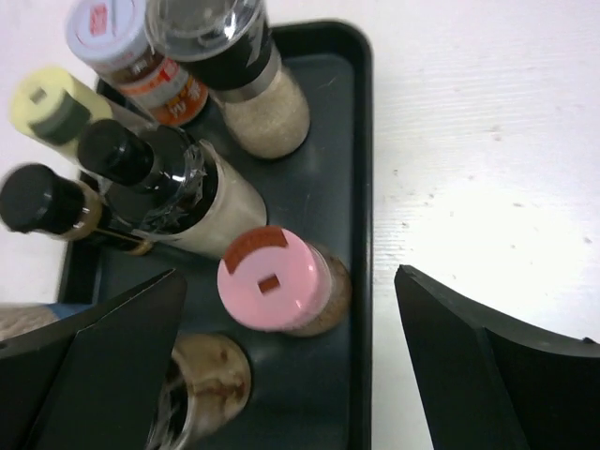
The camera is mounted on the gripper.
The left/right gap between the gripper fingers and the jar at (105, 30) measures 12.1 cm to the left.
The jar at (105, 30) lies ahead of the gripper tips, along the gripper axis, by 17.0 cm.
To reach the black-capped bottle at (42, 202), the hand has to go left.
